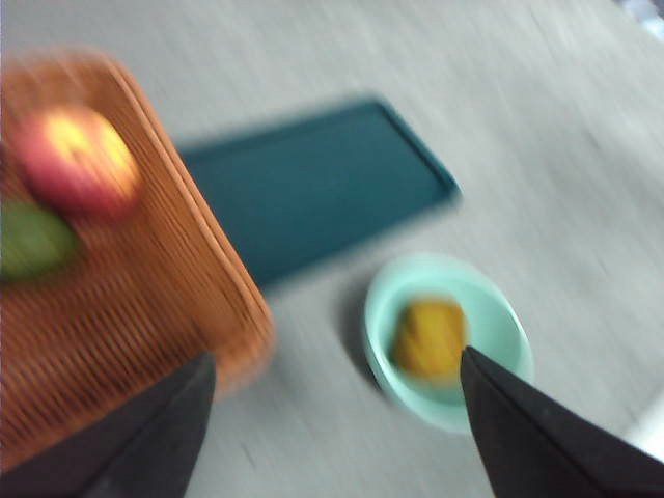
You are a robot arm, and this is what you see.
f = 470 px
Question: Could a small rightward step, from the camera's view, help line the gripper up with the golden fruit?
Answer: Yes.

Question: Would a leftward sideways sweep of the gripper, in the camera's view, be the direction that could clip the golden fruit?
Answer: No.

